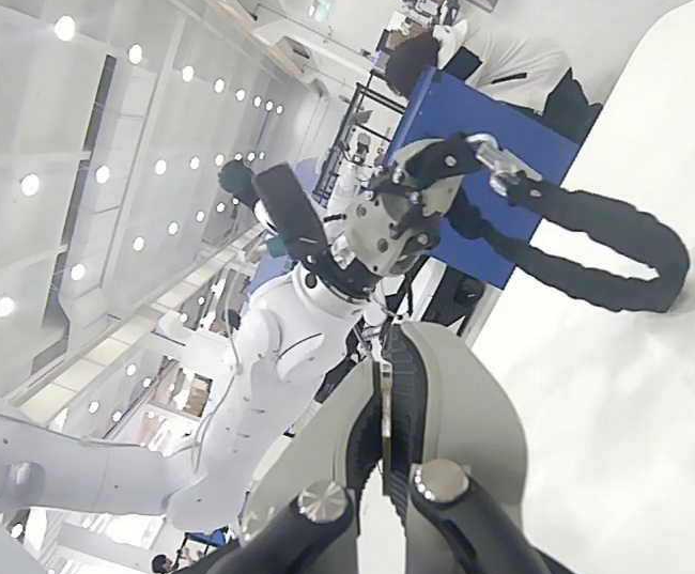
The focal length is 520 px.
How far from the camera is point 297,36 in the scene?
688.9 centimetres

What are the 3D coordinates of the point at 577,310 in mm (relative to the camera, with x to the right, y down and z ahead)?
(259, 27, 565)

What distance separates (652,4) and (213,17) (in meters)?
5.794

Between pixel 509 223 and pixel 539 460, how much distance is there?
924 millimetres

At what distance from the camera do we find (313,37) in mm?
6878

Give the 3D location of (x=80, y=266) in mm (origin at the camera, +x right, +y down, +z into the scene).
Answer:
(-3162, -230, 6296)

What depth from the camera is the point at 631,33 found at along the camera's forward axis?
92.91 inches

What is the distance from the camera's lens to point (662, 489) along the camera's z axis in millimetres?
340

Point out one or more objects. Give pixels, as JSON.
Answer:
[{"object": "lock", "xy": [611, 246]}]

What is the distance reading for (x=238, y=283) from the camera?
21.785ft

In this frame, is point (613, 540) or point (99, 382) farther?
point (99, 382)

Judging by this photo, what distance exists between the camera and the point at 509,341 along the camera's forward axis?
693 millimetres

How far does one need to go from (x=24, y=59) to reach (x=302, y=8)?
339.9 cm

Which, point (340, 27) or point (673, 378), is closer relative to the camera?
point (673, 378)

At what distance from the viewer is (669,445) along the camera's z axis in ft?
1.162

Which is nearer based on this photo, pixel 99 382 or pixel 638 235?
pixel 638 235

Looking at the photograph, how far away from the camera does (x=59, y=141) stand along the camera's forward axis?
5.664 m

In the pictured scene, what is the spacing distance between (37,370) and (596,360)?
6.834 m
